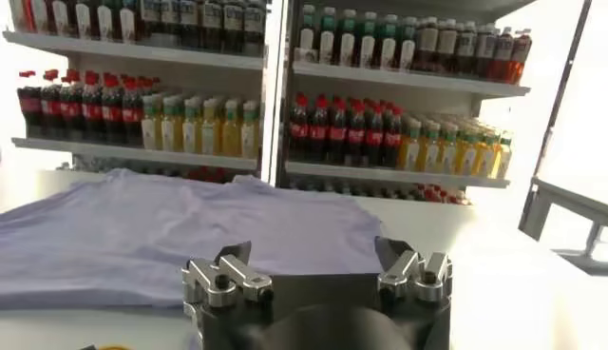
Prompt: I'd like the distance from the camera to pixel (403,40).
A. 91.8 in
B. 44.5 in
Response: B. 44.5 in

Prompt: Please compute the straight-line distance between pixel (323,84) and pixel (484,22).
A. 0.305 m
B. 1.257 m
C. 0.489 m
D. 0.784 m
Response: D. 0.784 m

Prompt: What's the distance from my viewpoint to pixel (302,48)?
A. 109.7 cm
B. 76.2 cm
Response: A. 109.7 cm

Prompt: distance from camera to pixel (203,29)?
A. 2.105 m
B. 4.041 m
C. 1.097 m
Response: C. 1.097 m

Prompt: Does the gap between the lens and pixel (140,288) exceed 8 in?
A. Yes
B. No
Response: A. Yes

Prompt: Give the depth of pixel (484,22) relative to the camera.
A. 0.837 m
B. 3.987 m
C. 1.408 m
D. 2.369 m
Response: C. 1.408 m

